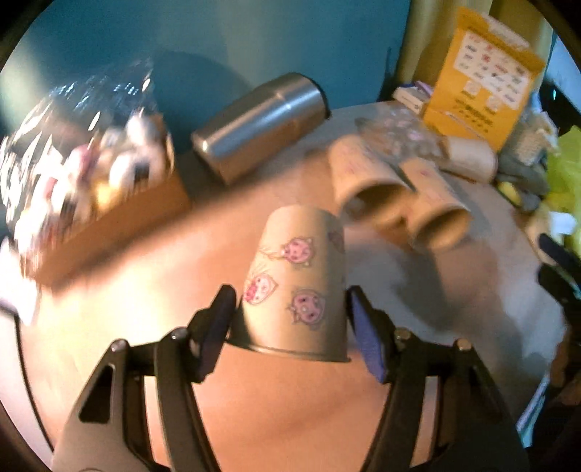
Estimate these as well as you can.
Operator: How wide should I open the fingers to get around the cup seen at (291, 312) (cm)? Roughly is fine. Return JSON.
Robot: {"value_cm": 5}
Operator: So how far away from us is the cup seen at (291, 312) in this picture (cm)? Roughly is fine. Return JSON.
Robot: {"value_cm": 9}
